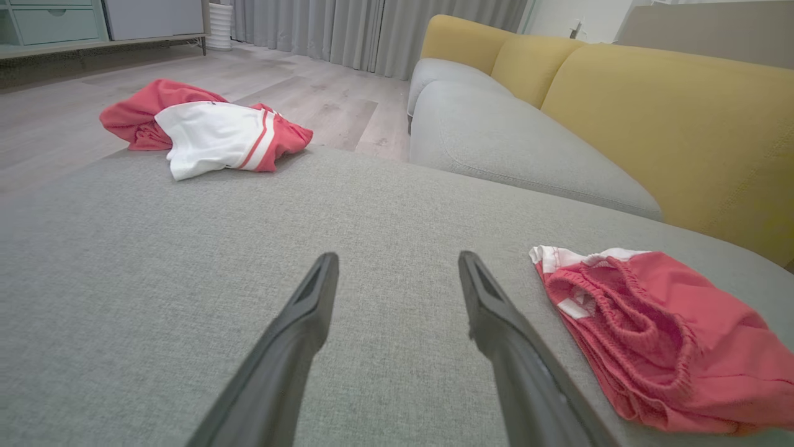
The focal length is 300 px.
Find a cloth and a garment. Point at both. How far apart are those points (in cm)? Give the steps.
Cloth: pixel (227, 135), depth ≈ 32.4 cm
Garment: pixel (668, 356), depth ≈ 18.7 cm
Difference across the image ≈ 40.3 cm
Depth difference = 32.4 - 18.7 = 13.7 cm
Distance = √(difference across the image² + depth difference²) = √(40.3² + 13.7²) = 42.6 cm
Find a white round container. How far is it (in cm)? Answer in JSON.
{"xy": [219, 39], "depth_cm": 264.8}
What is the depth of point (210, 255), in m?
0.222
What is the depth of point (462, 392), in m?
0.180
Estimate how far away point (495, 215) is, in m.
0.349
